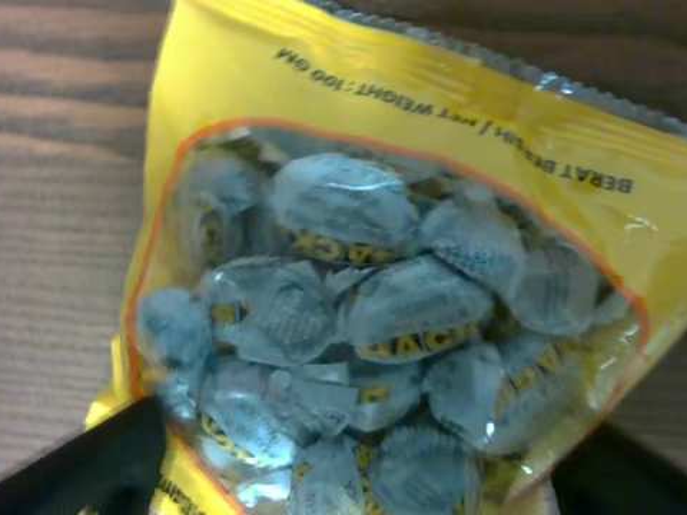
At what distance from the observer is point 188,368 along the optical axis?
0.080 meters

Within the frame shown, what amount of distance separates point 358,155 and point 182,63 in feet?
0.140

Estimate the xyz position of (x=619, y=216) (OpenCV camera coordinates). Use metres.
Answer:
(0.046, -0.007, 0.077)

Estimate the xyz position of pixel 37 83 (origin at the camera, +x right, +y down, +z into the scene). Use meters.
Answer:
(-0.070, -0.040, 0.107)

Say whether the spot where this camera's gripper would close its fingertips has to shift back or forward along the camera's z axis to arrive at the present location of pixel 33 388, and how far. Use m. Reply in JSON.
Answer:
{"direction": "forward", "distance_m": 0.027}

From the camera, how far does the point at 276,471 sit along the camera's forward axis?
8.0 centimetres

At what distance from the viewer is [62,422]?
12.3cm

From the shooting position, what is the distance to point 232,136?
8.7cm

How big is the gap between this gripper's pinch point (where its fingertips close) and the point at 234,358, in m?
0.031

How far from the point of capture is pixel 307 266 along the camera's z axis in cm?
7.8

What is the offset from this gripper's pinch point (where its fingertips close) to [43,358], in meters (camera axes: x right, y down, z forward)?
(-0.078, -0.008, 0.025)

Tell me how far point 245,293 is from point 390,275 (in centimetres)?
2.5

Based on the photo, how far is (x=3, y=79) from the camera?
0.353 feet

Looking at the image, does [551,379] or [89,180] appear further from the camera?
[89,180]

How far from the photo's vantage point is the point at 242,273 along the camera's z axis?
0.079m

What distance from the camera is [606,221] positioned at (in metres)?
0.077

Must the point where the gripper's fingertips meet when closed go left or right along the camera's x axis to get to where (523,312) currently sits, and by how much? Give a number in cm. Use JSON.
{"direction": "right", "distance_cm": 2.8}

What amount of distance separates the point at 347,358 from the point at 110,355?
0.073 m

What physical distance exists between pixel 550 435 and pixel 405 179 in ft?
0.160

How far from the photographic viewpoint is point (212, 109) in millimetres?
89

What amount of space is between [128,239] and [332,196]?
0.196 ft

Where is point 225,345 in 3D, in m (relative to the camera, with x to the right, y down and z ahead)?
(-0.020, 0.015, 0.079)

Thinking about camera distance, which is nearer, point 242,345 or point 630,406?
point 242,345

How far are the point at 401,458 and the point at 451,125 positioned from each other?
56 mm

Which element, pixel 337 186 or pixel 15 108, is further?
pixel 15 108
